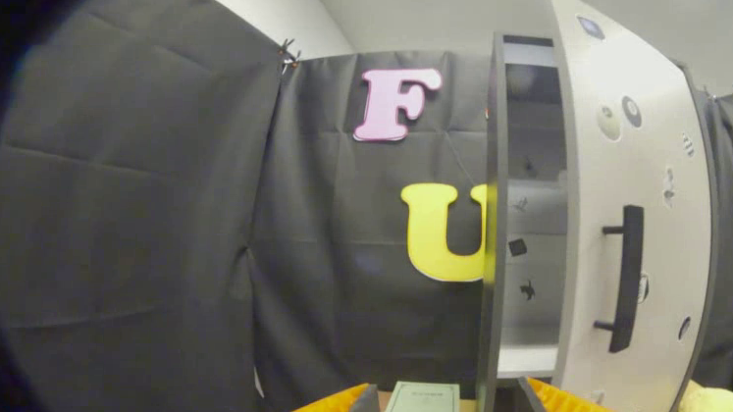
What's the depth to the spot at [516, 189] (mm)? 706 mm
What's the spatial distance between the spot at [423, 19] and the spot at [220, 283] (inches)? 106.9 in
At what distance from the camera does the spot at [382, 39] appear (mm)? 2690 mm
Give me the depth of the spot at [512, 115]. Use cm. 73.6 cm
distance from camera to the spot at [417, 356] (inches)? 34.3 in
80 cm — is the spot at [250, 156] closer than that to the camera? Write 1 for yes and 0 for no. 0
